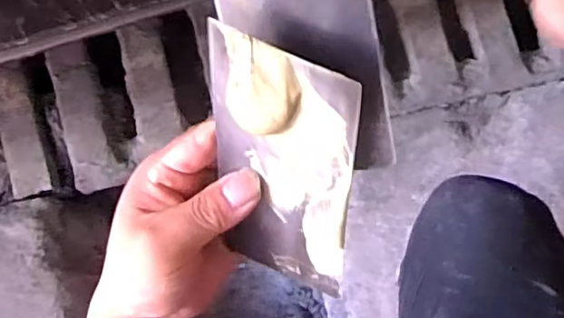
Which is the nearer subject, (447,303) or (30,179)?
(447,303)

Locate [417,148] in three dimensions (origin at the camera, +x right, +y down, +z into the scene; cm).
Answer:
(20.9, -1.6, 91.4)

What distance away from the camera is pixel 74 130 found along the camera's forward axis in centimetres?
93.7

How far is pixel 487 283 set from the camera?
0.557 meters

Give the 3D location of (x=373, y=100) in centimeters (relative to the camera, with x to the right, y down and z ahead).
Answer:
(4.2, -2.7, 27.3)

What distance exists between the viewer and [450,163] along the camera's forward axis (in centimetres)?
91.8

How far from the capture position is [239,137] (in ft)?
0.930

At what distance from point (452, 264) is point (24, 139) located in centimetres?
67.4

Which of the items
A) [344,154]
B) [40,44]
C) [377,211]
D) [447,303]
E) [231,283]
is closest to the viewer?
[344,154]

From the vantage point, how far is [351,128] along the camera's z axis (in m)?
0.247

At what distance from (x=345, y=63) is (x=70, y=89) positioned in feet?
2.485

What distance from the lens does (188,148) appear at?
11.70 inches

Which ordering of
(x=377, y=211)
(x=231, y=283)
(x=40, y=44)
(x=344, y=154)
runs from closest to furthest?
1. (x=344, y=154)
2. (x=40, y=44)
3. (x=377, y=211)
4. (x=231, y=283)

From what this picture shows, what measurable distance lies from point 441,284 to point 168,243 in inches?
14.65

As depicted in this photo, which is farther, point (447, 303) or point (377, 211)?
point (377, 211)

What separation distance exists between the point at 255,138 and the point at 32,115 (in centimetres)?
74.6

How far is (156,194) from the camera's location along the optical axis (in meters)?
0.304

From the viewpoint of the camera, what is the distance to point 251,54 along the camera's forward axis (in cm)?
25.2

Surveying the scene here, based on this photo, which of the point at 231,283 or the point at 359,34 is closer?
the point at 359,34

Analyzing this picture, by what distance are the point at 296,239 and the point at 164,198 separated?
0.233ft

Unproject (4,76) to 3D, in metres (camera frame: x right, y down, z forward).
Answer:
(-0.429, -0.127, 0.919)

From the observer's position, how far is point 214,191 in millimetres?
294

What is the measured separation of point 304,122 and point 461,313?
0.381m
